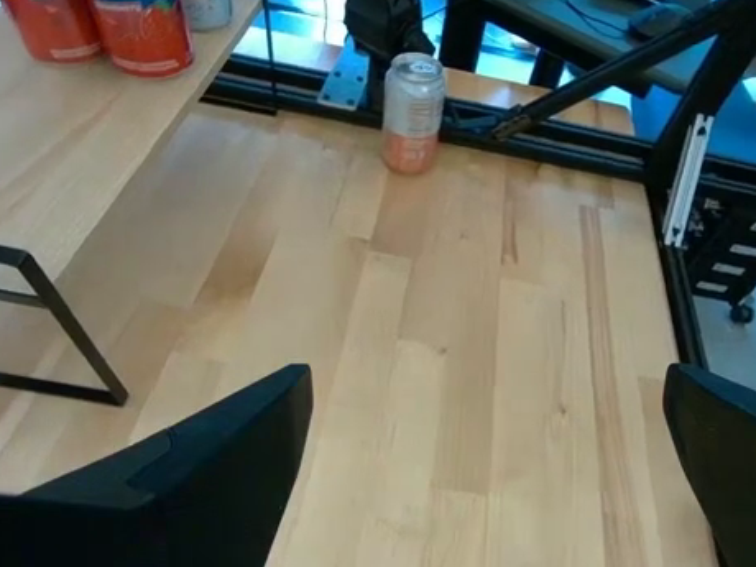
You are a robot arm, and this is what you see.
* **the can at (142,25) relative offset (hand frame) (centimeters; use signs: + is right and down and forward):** (-23.3, -11.0, 34.9)
